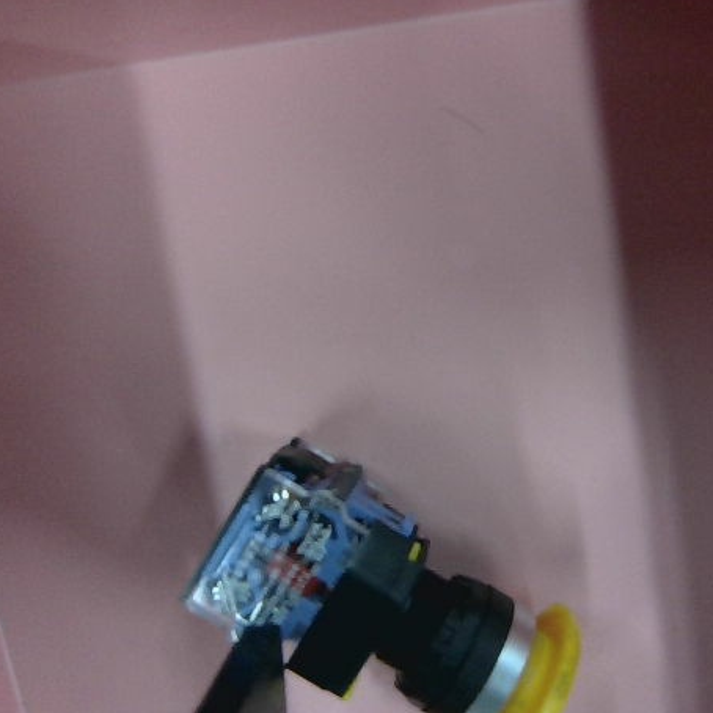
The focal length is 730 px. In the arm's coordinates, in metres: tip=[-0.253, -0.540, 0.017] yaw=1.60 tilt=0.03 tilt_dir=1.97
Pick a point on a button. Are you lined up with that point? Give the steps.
Button: at (387, 602)
Where the gripper would land: (499, 638)
Offset right in the picture: about -0.024 m
Offset up in the picture: about 0.016 m
Picture right, in the arm's axes = (cos(yaw), sin(yaw)) = (cos(1.60), sin(1.60)) = (-0.029, 1.000)
Picture up, in the arm's axes = (-sin(yaw), cos(yaw)) = (-1.000, -0.029)
Move = offset right * picture right + offset up * picture up = -0.024 * (-0.029, 1.000) + 0.016 * (-1.000, -0.029) = (-0.015, -0.024) m
Goal = tip + move = (-0.253, -0.540) + (-0.015, -0.024) = (-0.268, -0.564) m
Length of the move = sqrt((-0.015)^2 + (-0.024)^2) = 0.028 m
Lined up (within 0.02 m)? 0.028 >= 0.02, so no
